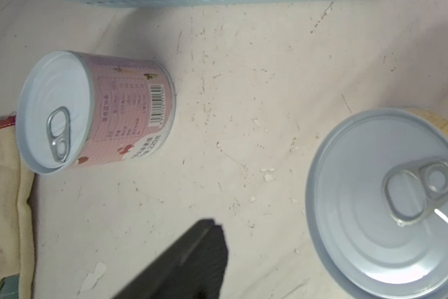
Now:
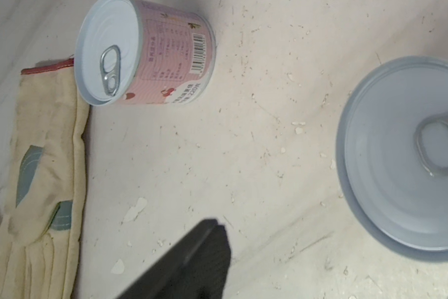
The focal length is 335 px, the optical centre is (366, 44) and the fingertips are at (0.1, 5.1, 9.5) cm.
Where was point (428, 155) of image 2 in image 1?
[396, 206]
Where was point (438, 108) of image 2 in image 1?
[402, 158]
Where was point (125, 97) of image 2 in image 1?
[77, 161]
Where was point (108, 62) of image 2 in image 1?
[55, 125]
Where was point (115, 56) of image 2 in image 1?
[64, 119]
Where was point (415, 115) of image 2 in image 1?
[382, 166]
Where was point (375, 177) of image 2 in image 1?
[345, 231]
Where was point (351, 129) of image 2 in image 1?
[321, 182]
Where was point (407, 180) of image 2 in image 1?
[377, 231]
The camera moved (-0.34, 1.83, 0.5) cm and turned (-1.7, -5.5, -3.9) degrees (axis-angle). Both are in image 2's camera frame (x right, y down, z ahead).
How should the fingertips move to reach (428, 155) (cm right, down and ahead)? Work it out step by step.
Match in image 1: (396, 206)
Lens distortion: small, but non-square pixels can throw off triangulation
Estimated depth: about 13.6 cm
Right of the camera: about 2.5 cm
Down from the camera: about 4.2 cm
Offset = (right, down, depth) - fingertips = (2.5, 4.2, 13.6) - (0.1, 5.1, 9.5) = (2.4, -0.9, 4.1) cm
Between the fingers? no
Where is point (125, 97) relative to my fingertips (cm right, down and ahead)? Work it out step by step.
Match in image 1: (77, 161)
Lens distortion: small, but non-square pixels can throw off triangulation
Estimated depth: about 23.0 cm
Right of the camera: about -16.6 cm
Down from the camera: about 3.4 cm
Offset = (right, down, depth) - fingertips = (-16.6, 3.4, 23.0) - (0.1, 5.1, 9.5) = (-16.7, -1.7, 13.5) cm
Between the fingers? no
